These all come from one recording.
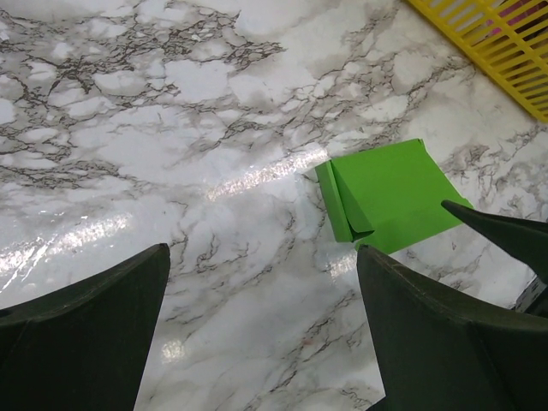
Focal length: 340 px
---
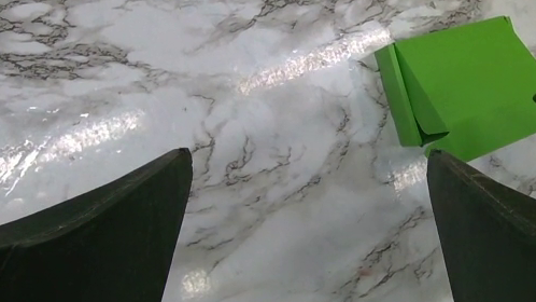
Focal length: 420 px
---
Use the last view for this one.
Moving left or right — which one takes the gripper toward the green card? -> right
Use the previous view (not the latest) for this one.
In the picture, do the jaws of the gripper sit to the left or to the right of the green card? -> left
